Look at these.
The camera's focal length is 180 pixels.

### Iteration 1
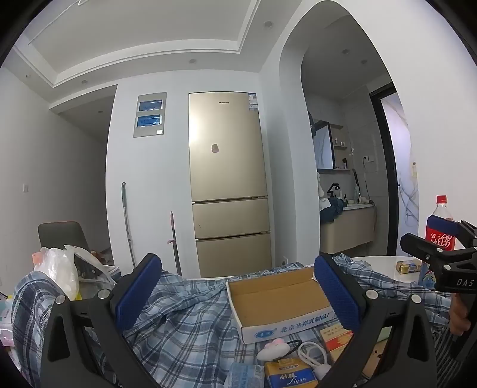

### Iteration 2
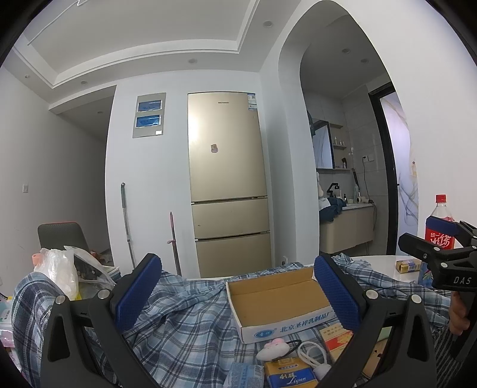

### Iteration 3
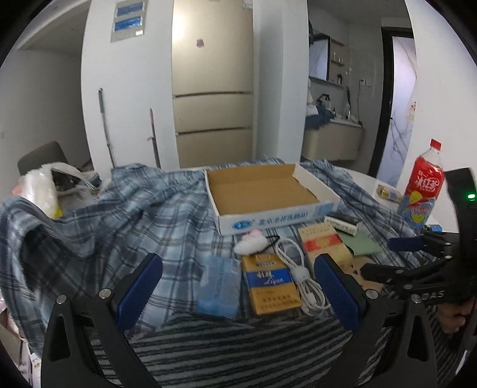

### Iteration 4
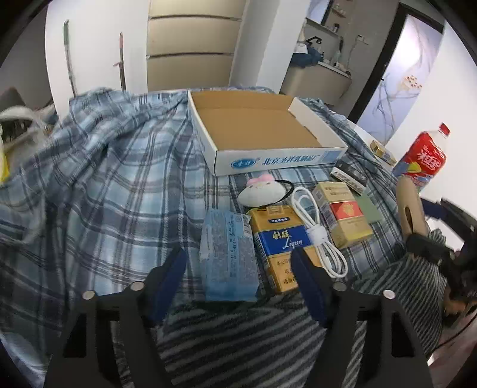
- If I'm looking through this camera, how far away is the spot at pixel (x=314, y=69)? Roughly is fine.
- approximately 4 feet
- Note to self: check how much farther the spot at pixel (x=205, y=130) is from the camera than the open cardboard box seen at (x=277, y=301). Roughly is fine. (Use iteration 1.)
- approximately 3 feet
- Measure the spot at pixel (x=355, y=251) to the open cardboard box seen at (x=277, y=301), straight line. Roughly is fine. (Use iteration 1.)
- approximately 7 feet
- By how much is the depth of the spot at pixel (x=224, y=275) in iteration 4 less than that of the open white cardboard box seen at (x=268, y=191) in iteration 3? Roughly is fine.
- 1 foot
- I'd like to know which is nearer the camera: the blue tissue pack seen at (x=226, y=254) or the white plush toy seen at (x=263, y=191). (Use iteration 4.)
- the blue tissue pack
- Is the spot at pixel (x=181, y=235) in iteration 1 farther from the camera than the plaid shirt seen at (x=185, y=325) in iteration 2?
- yes
